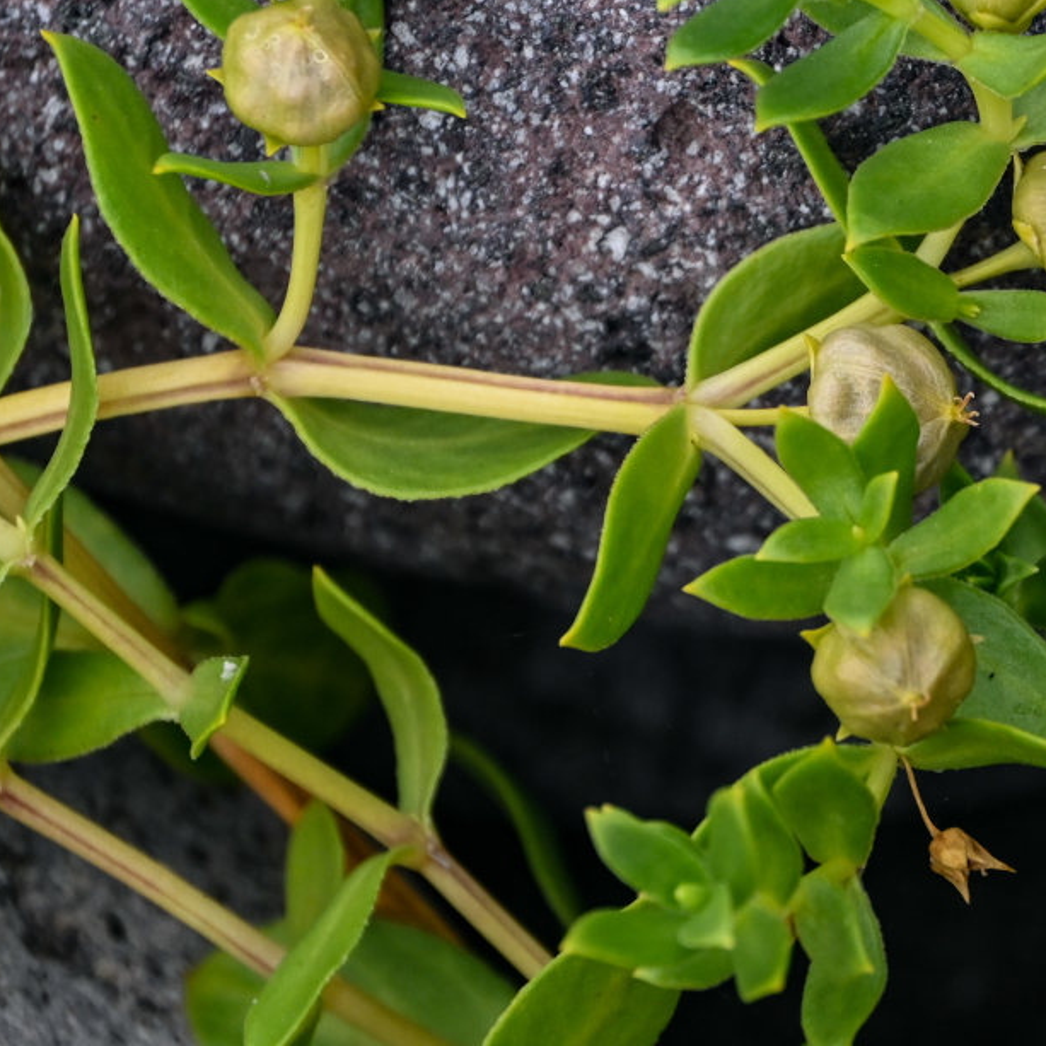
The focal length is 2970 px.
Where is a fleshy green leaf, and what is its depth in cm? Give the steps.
Position in the image: (420, 447)
Edge pixels: (299, 435), (575, 447)
Apparent size = √((575 − 299)² + (447 − 435)²) = 276 px
Real size ≈ 1.6 cm
Distance from the camera = focal length × real size / apparent size = 2970 × 1.6 / 276 = 17.2 cm
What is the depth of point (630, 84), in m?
0.176
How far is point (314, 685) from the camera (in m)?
0.215
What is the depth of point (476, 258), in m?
0.180
